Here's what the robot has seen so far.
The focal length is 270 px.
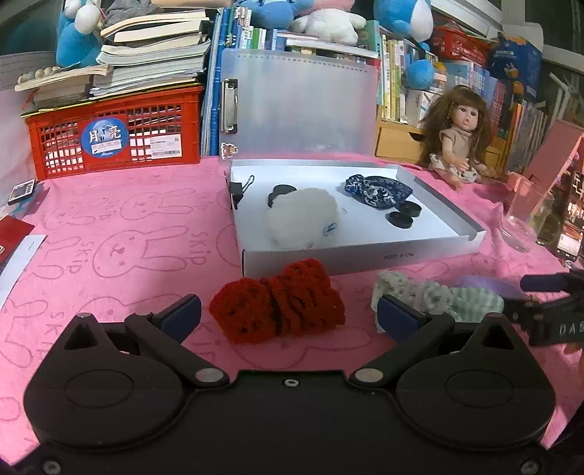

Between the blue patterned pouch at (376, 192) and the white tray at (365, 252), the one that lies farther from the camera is the blue patterned pouch.
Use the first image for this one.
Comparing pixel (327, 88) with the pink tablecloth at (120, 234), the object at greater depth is pixel (327, 88).
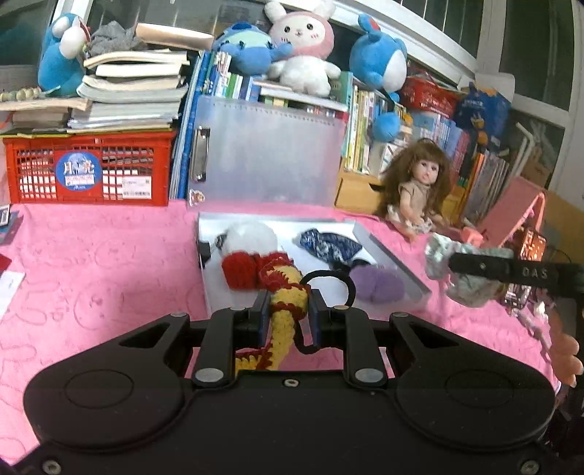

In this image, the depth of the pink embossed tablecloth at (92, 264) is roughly 289 mm.
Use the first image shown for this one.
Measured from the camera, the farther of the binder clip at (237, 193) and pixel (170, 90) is pixel (170, 90).
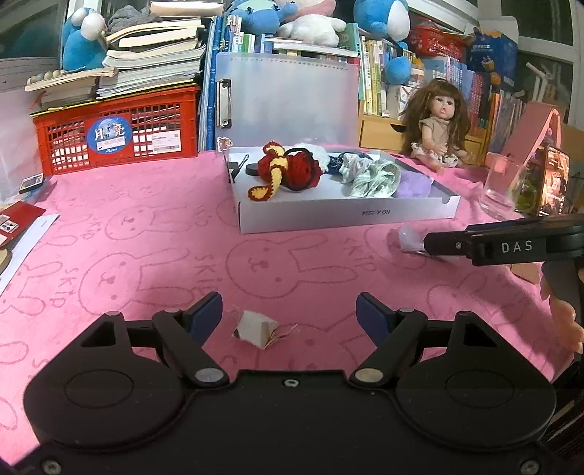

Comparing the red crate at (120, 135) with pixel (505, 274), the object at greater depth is the red crate at (120, 135).
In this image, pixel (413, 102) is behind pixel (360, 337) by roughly 411 mm.
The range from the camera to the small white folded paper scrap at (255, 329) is 151 mm.
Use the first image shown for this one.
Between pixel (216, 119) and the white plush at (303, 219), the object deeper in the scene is pixel (216, 119).
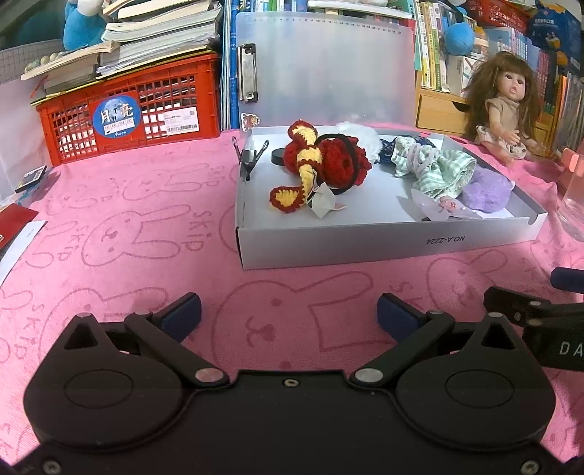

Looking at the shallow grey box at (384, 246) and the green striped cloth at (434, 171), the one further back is the green striped cloth.
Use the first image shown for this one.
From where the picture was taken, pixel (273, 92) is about 455 mm away.
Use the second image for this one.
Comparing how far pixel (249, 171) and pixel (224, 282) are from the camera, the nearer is pixel (224, 282).
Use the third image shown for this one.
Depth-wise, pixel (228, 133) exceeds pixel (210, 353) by 353 mm.
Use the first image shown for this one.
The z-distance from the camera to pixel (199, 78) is 413 mm.
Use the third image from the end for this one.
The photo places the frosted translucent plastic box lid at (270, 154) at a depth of 529 mm.
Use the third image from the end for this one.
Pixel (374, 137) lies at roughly 652 mm from the camera.
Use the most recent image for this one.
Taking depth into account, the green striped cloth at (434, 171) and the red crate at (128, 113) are 473 mm apart.
